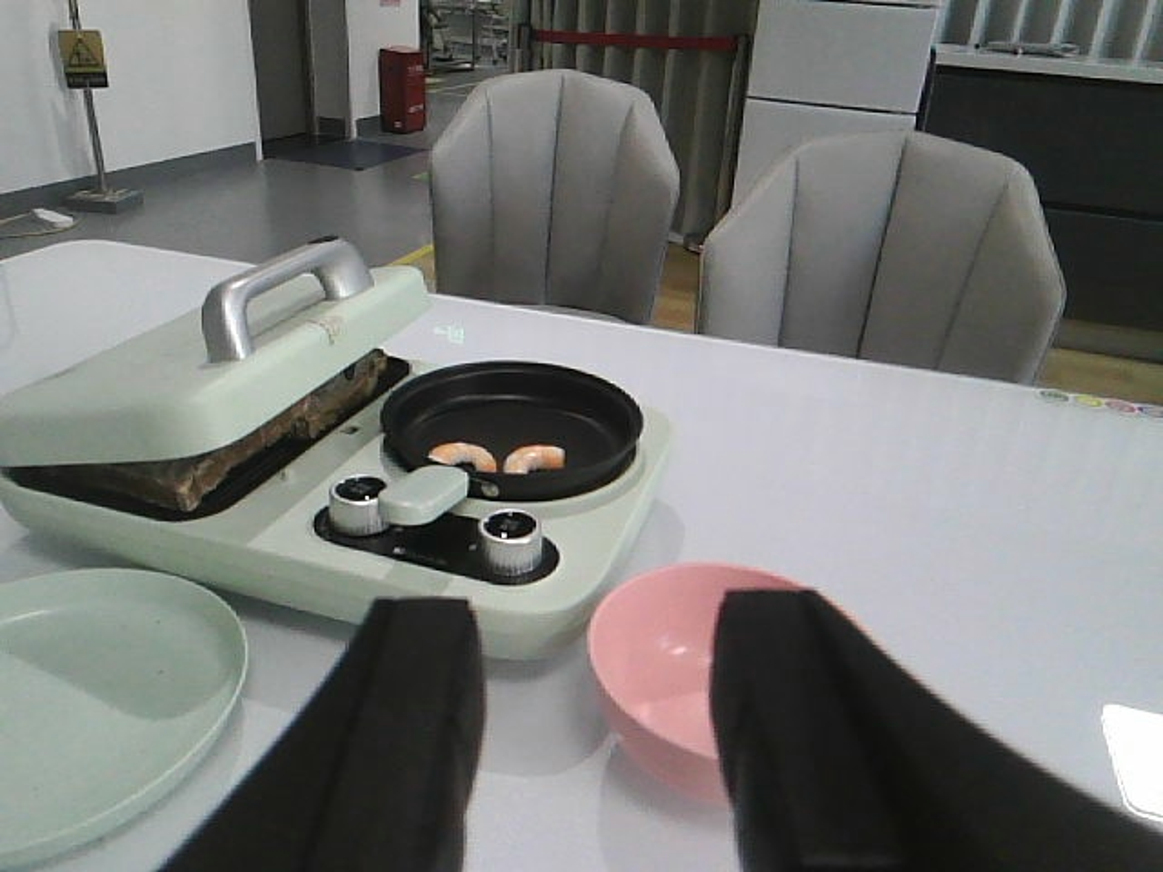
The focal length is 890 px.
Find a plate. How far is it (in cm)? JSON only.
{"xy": [122, 662], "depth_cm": 44.8}
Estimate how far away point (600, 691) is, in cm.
37.7
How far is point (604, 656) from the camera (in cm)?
40.7
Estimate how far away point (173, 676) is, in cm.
44.1
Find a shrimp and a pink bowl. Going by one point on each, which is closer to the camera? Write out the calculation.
Shrimp: pixel (478, 453), depth ≈ 54.5 cm
Pink bowl: pixel (651, 627), depth ≈ 43.6 cm
Comparison: 43.6 < 54.5
Closer: pink bowl
